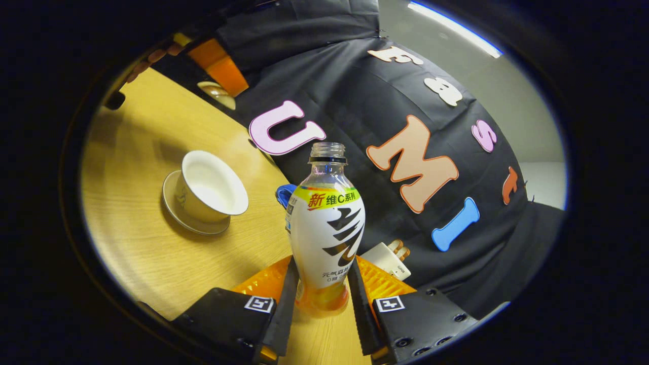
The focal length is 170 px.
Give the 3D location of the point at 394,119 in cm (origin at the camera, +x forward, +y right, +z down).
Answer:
(61.2, 30.7, -33.5)

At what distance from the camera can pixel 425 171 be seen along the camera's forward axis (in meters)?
0.58

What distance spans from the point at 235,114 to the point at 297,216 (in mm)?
801

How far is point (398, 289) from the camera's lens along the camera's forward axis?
7.9cm

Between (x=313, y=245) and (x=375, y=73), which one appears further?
(x=375, y=73)

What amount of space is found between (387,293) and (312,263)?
0.193ft

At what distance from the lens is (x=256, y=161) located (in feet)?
1.65

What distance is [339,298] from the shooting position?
118 mm

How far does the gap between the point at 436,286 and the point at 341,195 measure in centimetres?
83.1

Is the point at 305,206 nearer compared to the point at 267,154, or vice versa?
the point at 305,206

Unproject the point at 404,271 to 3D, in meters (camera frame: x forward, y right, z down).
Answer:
(0.350, 0.222, 0.267)

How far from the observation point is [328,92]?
667mm

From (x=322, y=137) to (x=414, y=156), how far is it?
402mm

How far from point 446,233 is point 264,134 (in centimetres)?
95.8

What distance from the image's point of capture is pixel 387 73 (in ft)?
2.07

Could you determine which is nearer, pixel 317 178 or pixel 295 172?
pixel 317 178

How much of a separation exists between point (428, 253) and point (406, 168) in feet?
1.42

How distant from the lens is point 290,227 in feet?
0.36

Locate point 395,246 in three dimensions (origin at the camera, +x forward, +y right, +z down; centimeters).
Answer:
(45.2, 22.8, 21.7)

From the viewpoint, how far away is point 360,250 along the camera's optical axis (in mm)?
606

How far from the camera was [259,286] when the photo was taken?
0.08m
